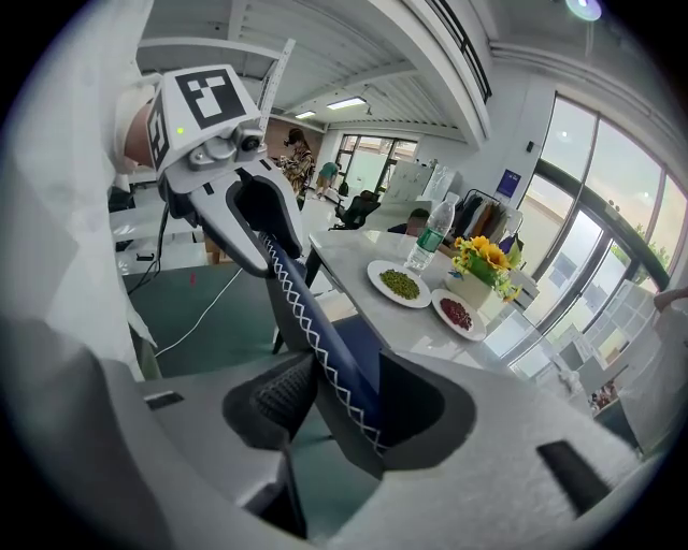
(1) whats closer to the camera the table near [355, 252] or the backrest near [307, 318]
Solution: The backrest
(2) Let me know the depth of the surface at [393, 345].
Solution: 0.22 meters
(3) For this image, is the surface at [362, 162] less than 7 meters away from the camera?
Solution: Yes
